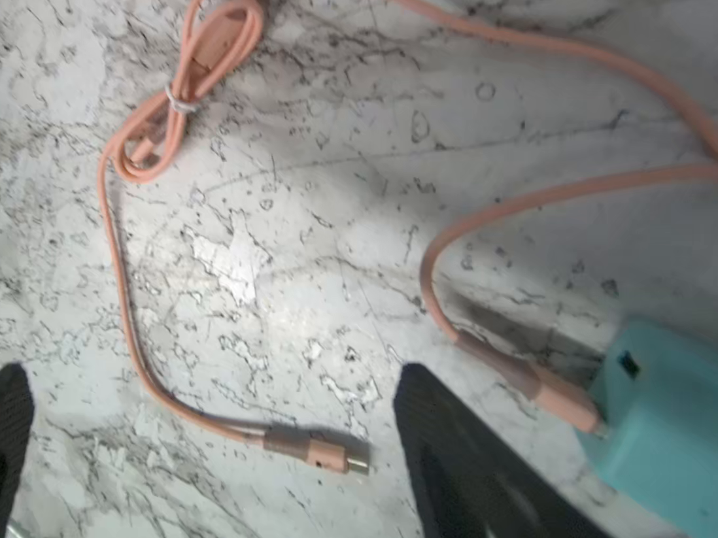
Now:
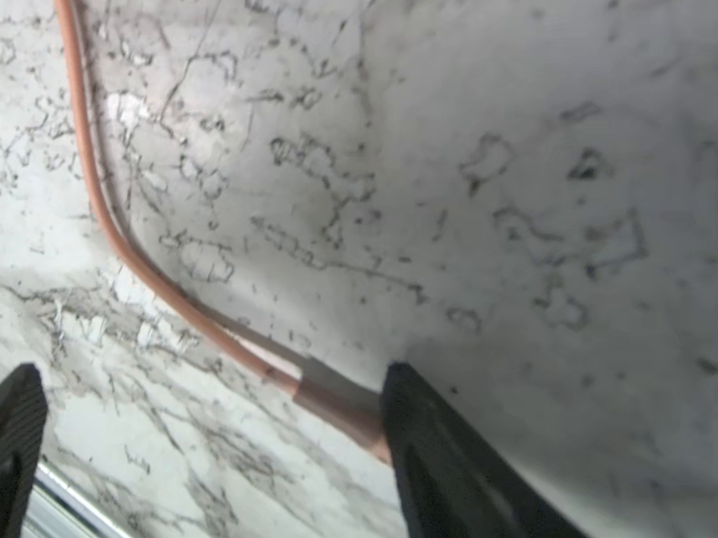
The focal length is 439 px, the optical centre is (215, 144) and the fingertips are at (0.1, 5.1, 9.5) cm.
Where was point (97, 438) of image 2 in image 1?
out of view
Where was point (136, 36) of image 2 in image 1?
[153, 280]
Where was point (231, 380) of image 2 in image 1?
[203, 488]
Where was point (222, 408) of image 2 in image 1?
[199, 511]
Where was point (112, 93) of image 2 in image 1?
[139, 307]
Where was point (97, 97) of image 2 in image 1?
[132, 308]
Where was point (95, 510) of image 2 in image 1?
out of view
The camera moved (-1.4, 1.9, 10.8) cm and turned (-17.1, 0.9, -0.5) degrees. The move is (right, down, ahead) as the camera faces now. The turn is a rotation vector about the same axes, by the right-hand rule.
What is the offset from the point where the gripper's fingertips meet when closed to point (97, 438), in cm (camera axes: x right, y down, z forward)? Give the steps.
Match in image 1: out of view, so can't triangulate
Estimated depth ≈ 15.1 cm
Right of the camera ≈ -4.1 cm
Down from the camera ≈ 9.5 cm
Offset = (right, down, depth) − fingertips = (-4.1, 9.5, 15.1) − (0.1, 5.1, 9.5) = (-4.2, 4.4, 5.6) cm
Would the fingertips close on that exact spot? no
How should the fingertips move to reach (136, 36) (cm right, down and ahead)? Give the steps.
Match in image 1: (153, 280)
Lens distortion: small, but non-square pixels can throw off triangulation
Estimated depth ≈ 10.0 cm
Right of the camera ≈ -1.8 cm
Down from the camera ≈ -2.3 cm
Offset = (right, down, depth) − fingertips = (-1.8, -2.3, 10.0) − (0.1, 5.1, 9.5) = (-1.9, -7.4, 0.5) cm
Would the fingertips close on that exact spot? no
